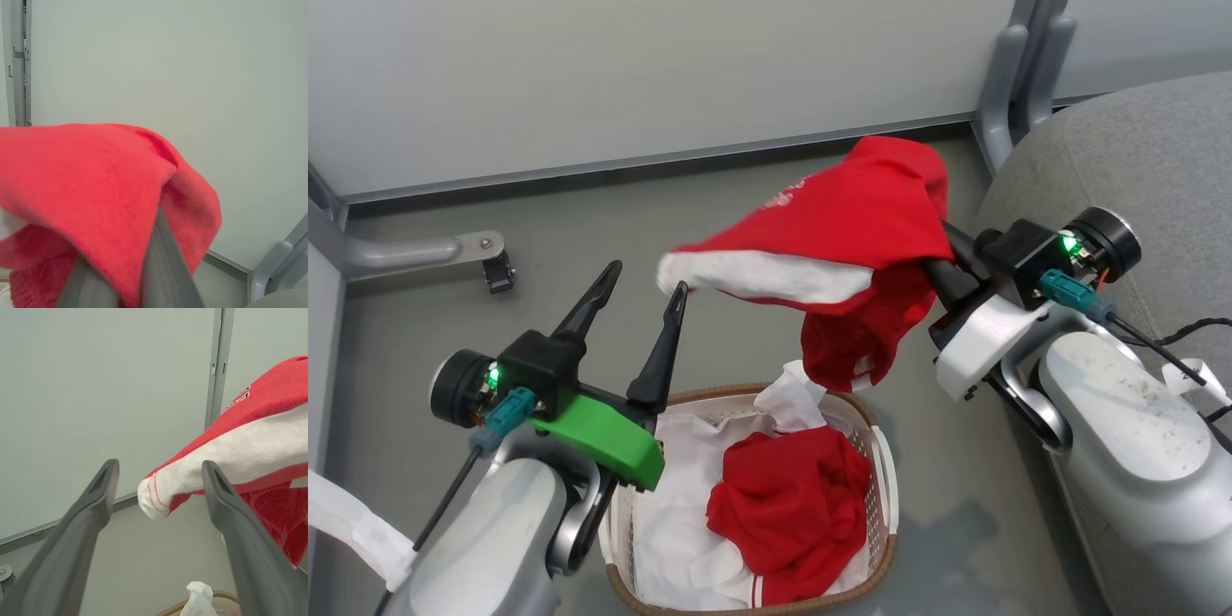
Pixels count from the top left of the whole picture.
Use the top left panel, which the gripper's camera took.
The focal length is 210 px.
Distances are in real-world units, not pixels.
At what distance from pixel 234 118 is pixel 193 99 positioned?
117 mm

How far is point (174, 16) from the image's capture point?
0.538 meters

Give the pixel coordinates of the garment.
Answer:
[71,171]

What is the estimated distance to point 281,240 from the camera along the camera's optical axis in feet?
2.084

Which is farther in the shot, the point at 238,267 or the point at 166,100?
the point at 238,267

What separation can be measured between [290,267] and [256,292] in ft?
0.408

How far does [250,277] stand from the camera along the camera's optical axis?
68.1 cm

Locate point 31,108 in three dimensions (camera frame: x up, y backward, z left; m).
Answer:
(0.190, -0.809, 0.504)

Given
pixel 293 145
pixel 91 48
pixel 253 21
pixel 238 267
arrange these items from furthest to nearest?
pixel 238 267 > pixel 91 48 > pixel 293 145 > pixel 253 21

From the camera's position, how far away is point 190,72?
0.575 meters

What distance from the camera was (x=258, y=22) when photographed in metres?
0.494

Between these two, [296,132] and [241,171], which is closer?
[296,132]

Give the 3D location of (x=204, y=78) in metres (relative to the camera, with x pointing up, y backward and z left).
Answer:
(0.192, -0.569, -0.126)

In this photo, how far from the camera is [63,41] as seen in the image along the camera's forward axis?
66.0 cm

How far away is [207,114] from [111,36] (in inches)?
13.84

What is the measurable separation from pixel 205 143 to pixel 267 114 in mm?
161

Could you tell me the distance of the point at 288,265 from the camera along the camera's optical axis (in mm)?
646

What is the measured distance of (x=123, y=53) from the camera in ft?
2.013
